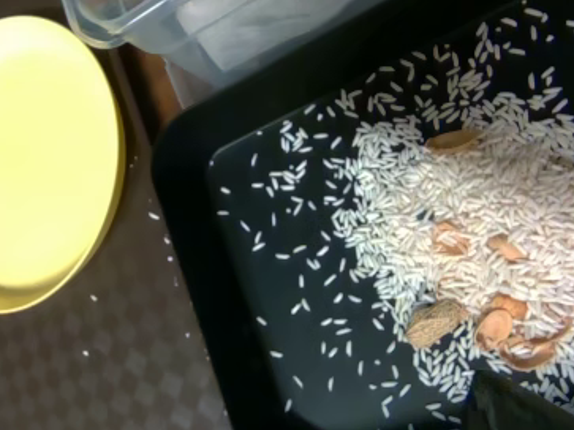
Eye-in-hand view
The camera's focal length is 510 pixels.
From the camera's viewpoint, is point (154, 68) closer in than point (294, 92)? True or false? false
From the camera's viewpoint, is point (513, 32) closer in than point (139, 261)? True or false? true
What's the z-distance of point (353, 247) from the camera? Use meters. 0.244 m
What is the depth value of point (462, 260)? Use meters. 0.229 m
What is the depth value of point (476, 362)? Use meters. 0.226 m
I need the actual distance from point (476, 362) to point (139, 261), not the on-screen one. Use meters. 0.172 m
